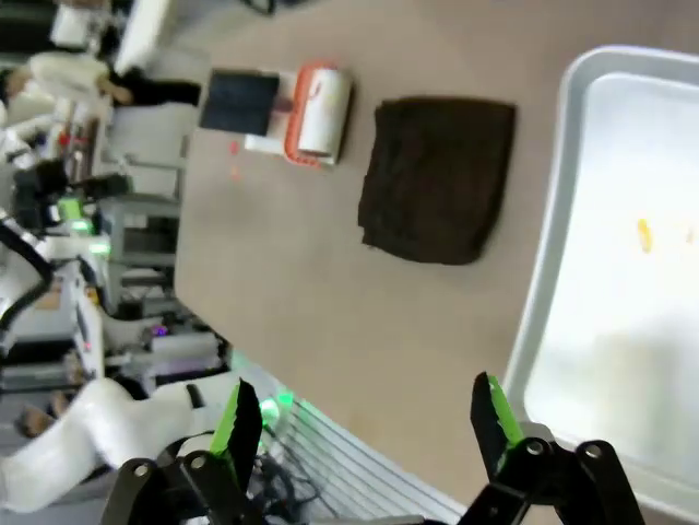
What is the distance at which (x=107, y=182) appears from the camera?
470mm

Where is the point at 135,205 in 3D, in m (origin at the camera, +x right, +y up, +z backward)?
(-1.098, 0.332, -1.840)

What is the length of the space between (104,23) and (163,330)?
3.106 metres

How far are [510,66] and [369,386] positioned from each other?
1.259 ft

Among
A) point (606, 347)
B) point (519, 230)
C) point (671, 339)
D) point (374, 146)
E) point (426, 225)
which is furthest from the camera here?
point (374, 146)

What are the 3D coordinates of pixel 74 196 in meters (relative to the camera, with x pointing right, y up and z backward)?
(-0.359, 0.096, -0.430)

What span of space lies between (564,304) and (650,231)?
9.8 cm

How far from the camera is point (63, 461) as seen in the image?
468 millimetres

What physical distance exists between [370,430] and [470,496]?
146 mm

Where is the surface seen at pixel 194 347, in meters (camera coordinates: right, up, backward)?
(-0.906, -0.454, -2.199)

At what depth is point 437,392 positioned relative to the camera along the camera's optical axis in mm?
397

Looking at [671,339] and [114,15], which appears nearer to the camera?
[671,339]

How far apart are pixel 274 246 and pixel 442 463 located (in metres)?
0.377

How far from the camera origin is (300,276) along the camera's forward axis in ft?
1.784

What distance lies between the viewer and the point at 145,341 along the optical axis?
211.0 centimetres

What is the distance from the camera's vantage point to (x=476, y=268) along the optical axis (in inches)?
14.51

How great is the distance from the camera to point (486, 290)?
36.2cm

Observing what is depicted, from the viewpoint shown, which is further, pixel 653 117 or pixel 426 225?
pixel 426 225

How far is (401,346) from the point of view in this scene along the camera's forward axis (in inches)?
16.94

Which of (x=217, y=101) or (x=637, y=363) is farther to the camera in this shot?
(x=217, y=101)

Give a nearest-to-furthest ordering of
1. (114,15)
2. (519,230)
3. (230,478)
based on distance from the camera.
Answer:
1. (230,478)
2. (519,230)
3. (114,15)

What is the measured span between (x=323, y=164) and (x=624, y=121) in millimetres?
364

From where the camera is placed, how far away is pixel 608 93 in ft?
0.886
